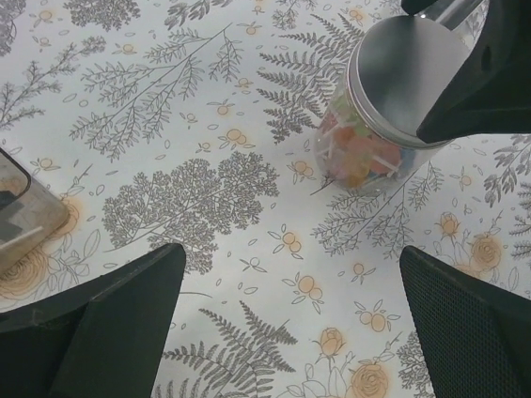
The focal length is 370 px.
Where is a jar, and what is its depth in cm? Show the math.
Location: (368, 148)
Opposite edges: (360, 189), (432, 22)
Size in pixels = √((432 - 360)² + (189 - 22)²) = 182 px
Physical size ≈ 12.2 cm
Depth = focal length · physical size / size in pixels = 370 · 12.2 / 182 = 24.8 cm
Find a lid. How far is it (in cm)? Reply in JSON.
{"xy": [408, 57], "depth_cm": 21.9}
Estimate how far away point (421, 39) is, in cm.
22.4
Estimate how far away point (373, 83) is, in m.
0.21
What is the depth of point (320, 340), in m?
0.26
